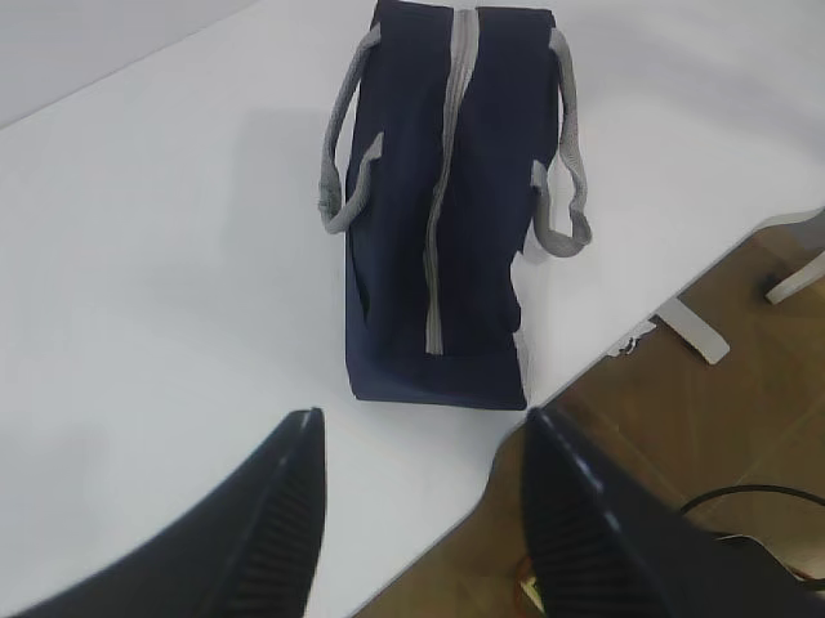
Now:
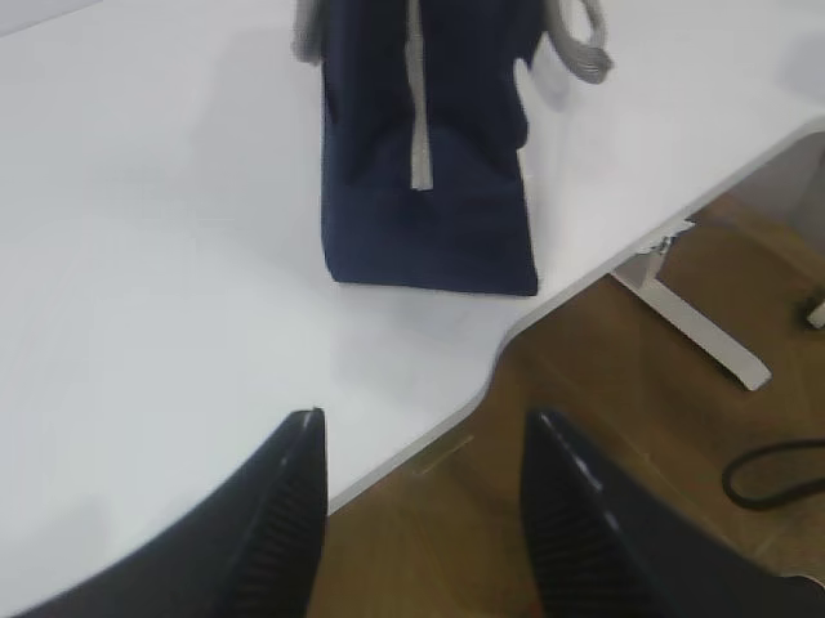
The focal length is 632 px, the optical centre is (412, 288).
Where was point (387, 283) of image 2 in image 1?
[402, 400]
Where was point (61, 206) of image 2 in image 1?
[112, 318]
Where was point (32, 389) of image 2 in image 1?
[118, 504]
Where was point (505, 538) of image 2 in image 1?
[491, 505]
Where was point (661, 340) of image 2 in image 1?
hidden
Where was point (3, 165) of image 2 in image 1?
[50, 271]
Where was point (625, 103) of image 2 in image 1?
[602, 203]
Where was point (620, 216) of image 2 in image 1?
[595, 327]
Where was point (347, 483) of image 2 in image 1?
[379, 585]
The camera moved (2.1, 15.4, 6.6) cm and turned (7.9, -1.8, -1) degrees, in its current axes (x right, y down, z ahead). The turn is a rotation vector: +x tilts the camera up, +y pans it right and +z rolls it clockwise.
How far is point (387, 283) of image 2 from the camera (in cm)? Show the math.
In image 1: (402, 400)
Lens distortion: small
With the camera's turn undone = (402, 400) rotated by (-7.9, 1.8, 1) degrees = (419, 493)
Shift in y = 493 − 283 = 210 px
Pixels from centre = 493 − 288 = 205 px
Depth = (focal length × move down − pixels from centre × move ahead) ÷ shift = (632 × 15.4 − 205 × 6.6) ÷ 210 = (9732.8 − 1353) ÷ 210 = 8379.8 ÷ 210 = 39.9 cm
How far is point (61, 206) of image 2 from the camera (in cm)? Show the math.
In image 1: (112, 318)
Lens distortion: small
With the camera's turn undone = (112, 318) rotated by (-7.9, 1.8, 1) degrees = (130, 400)
Shift in y = 400 − 206 = 194 px
Pixels from centre = 400 − 288 = 112 px
Depth = (focal length × move down − pixels from centre × move ahead) ÷ shift = (632 × 15.4 − 112 × 6.6) ÷ 194 = (9732.8 − 739.2) ÷ 194 = 8993.6 ÷ 194 = 46.4 cm
